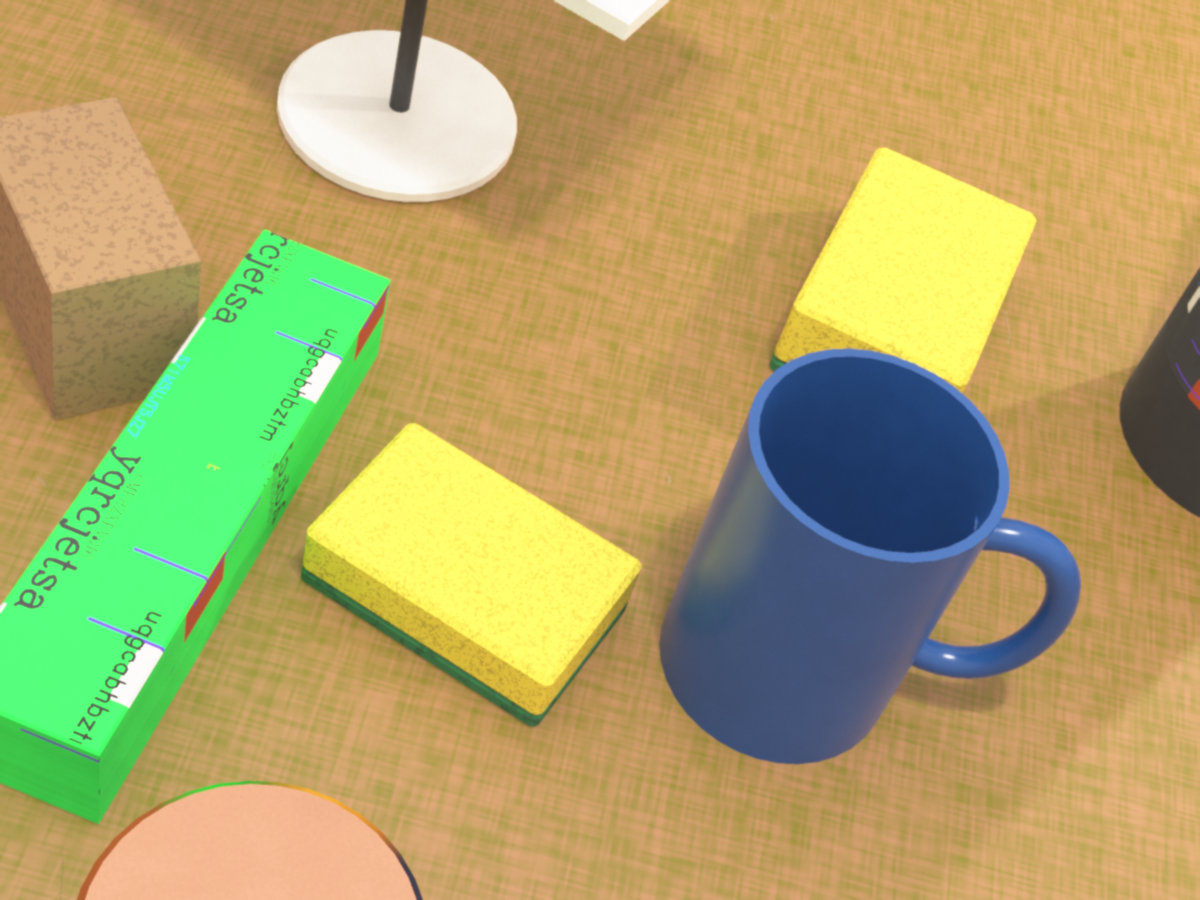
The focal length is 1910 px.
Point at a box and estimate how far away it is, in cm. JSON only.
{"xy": [177, 520], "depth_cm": 54.5}
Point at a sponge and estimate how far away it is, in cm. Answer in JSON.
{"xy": [910, 271], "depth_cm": 68.1}
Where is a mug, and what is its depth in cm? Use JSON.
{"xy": [825, 606], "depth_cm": 52.0}
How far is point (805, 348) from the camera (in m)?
0.67
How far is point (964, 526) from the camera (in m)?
0.55
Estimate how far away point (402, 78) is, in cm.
70.6
